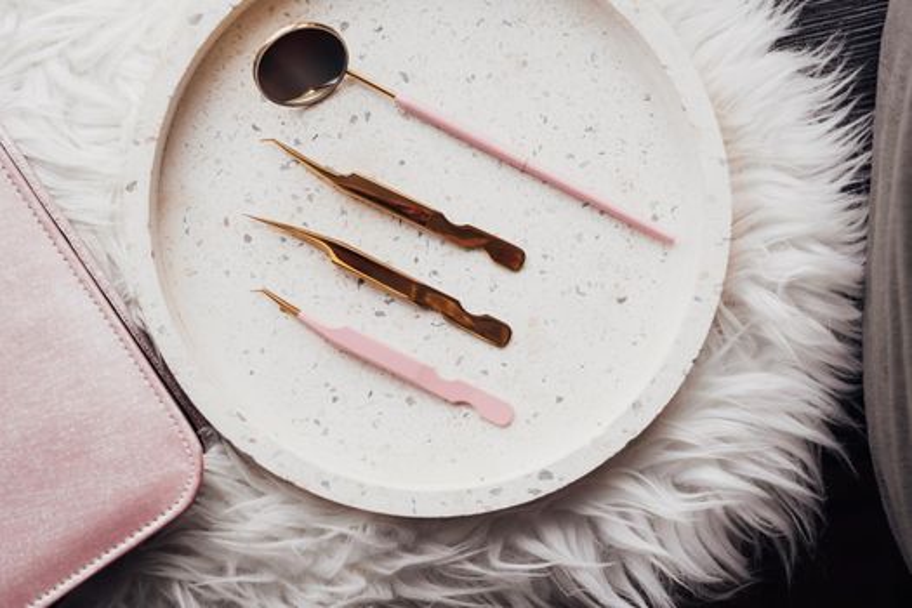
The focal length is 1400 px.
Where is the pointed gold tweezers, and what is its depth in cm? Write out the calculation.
Position in the image: (414, 212)
Edges: (264, 139), (522, 261)
Size in the image = √((522 − 264)² + (261 − 139)²) = 285 px
True size ≈ 11.8 cm
Depth = focal length × true size / size in the image = 1400 × 11.8 / 285 = 58.0 cm
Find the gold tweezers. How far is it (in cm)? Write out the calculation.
Position in the image: (400, 282)
Edges: (247, 216), (508, 337)
Size in the image = √((508 − 247)² + (337 − 216)²) = 288 px
True size ≈ 11.9 cm
Depth = focal length × true size / size in the image = 1400 × 11.9 / 288 = 57.8 cm
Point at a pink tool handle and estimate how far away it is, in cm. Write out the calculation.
Position in the image: (528, 165)
Edges: (396, 99), (671, 242)
Size in the image = √((671 − 396)² + (242 − 99)²) = 310 px
True size ≈ 12.8 cm
Depth = focal length × true size / size in the image = 1400 × 12.8 / 310 = 57.8 cm
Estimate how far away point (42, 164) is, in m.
0.602
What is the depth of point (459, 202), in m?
0.586
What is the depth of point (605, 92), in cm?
58.8
